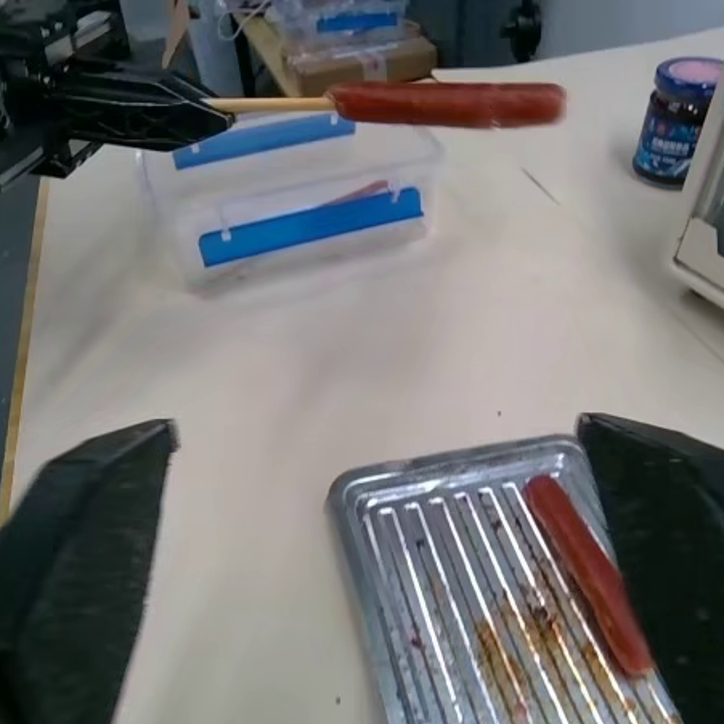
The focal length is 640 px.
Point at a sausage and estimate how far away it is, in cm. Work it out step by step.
Position in the image: (463, 105)
Edges: (334, 104), (564, 106)
Span in pixels = √((564 − 334)² + (106 − 104)²) = 230 px
True span ≈ 9.2 cm
Distance from the camera = focal length × true span / span in pixels = 640 × 9.2 / 230 = 25.6 cm
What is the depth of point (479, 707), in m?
0.243
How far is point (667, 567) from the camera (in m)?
0.076
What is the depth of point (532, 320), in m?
0.408
